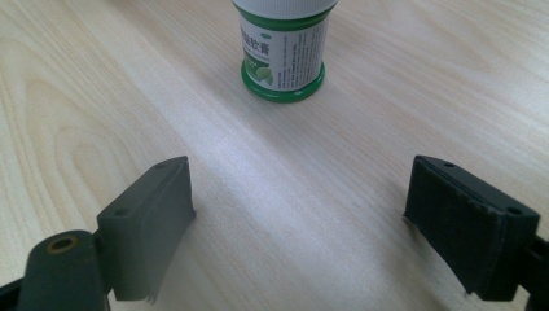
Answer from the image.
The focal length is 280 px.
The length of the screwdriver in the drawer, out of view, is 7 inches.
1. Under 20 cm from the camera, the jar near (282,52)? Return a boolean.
true
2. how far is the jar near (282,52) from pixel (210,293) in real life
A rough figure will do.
about 9 cm
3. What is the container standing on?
A wood-grain surface
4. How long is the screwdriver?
7 inches
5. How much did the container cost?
I can't tell its price from the photo.
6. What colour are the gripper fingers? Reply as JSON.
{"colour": "black"}
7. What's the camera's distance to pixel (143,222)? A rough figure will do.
about 6 cm
